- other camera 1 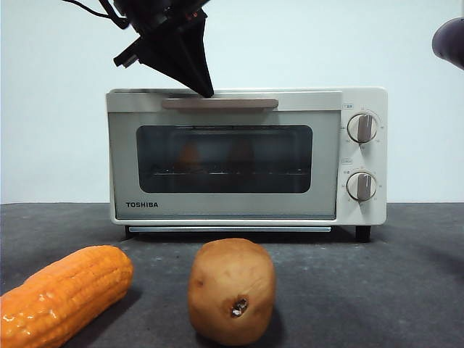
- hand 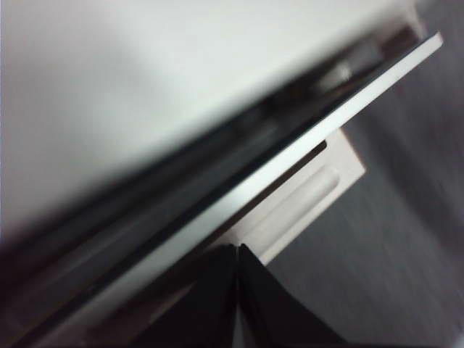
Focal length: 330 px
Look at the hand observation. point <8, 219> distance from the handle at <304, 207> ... 0.107 m
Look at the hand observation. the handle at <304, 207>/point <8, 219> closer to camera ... point <8, 219>
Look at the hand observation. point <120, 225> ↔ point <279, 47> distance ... 0.095 m
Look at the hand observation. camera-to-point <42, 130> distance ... 0.105 m
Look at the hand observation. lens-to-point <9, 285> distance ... 0.106 m
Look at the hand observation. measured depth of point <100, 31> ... 0.110 m
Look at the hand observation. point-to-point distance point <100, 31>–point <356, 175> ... 0.120 m
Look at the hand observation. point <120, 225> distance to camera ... 0.117 m
